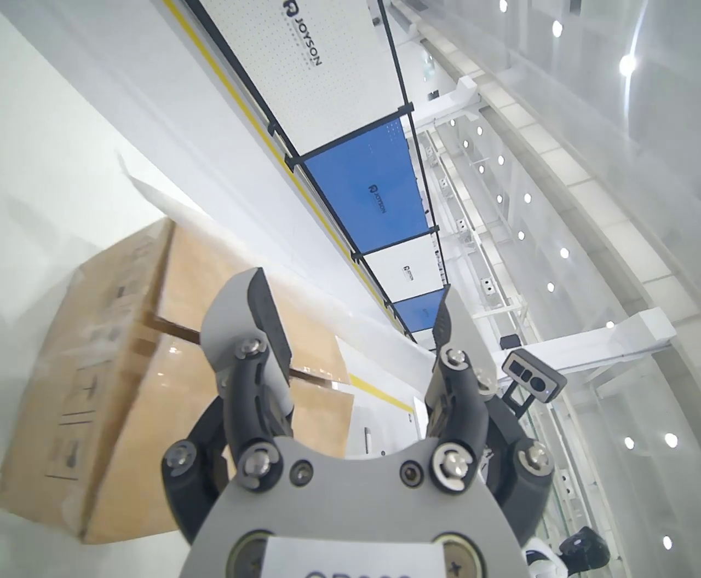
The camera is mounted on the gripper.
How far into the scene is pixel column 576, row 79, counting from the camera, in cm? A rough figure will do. 400 centimetres
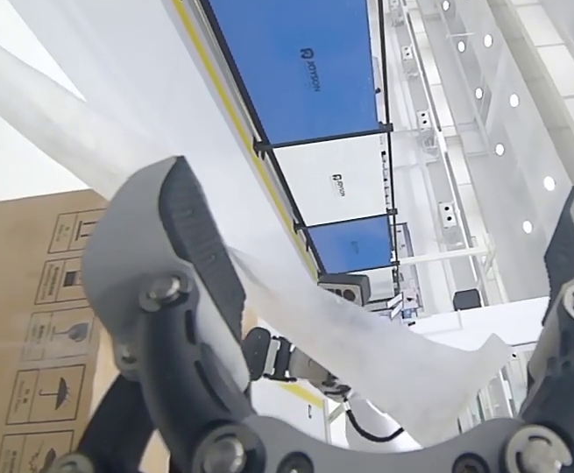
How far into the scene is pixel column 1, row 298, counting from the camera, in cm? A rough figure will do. 34 centimetres
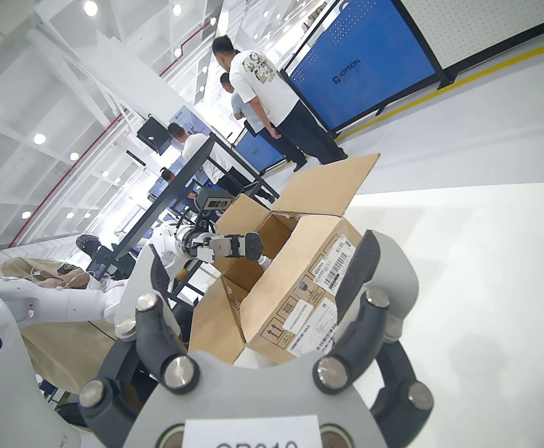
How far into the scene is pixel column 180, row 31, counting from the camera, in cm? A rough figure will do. 455 centimetres
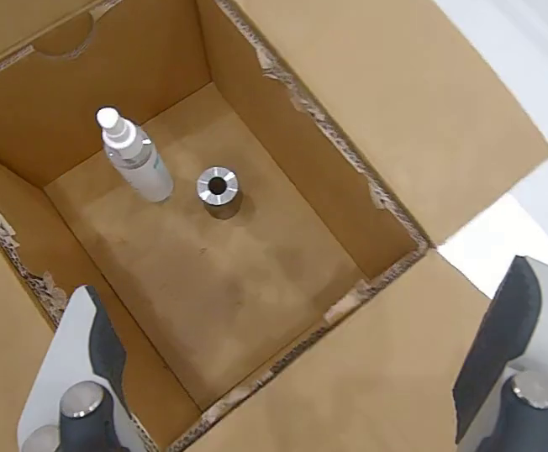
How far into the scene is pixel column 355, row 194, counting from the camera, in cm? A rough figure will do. 33 centimetres
